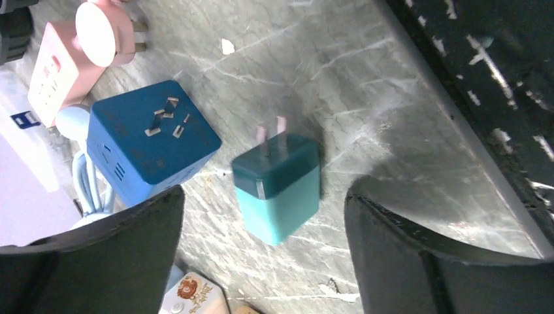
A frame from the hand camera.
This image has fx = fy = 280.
Is there more horizontal room between the blue cube socket near (151,140) and the left edge of the photo than between it and the right edge?
No.

If the image were displayed upside down on a monitor, which of the teal plug near (277,190) or the blue cube socket near (151,140) would a viewer see further up the screen?
The teal plug.

If the teal plug near (277,190) and the blue cube socket near (151,140) traded places, would the blue cube socket near (151,140) then be on the right or left of the teal plug near (277,190) in the photo?
Right.

